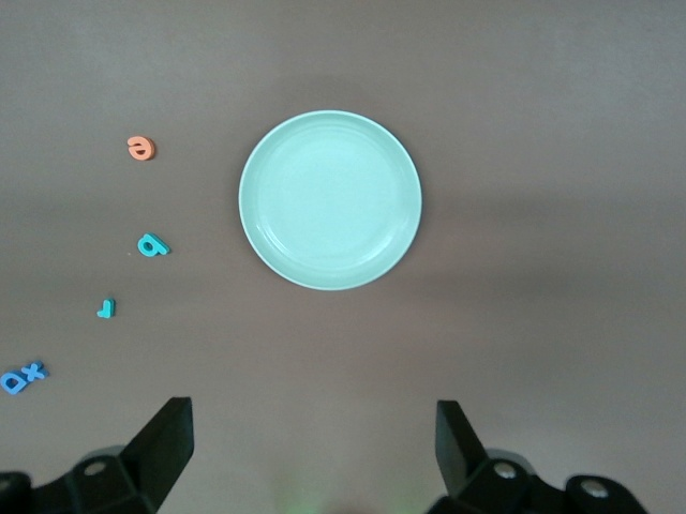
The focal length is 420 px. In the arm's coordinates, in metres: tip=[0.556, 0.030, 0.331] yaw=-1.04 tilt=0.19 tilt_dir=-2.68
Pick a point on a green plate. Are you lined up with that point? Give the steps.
Green plate: at (329, 199)
Spot straight below the gripper: (336, 225)
Gap right in the image ≈ -0.007 m
Gap up in the image ≈ 0.031 m
Image right, in the arm's axes = (cos(yaw), sin(yaw)) = (cos(-1.04), sin(-1.04)) = (0.506, -0.862)
Image up, in the arm's axes = (-sin(yaw), cos(yaw)) = (0.862, 0.506)
Move = gap right * image right + gap up * image up = -0.007 * (0.506, -0.862) + 0.031 * (0.862, 0.506) = (0.023, 0.022) m
New position = tip + move = (0.556, 0.030) + (0.023, 0.022) = (0.579, 0.052) m
Distance to move = sqrt(0.023^2 + 0.022^2) = 0.032 m
Lined up (within 0.02 m)? 0.032 >= 0.02, so no
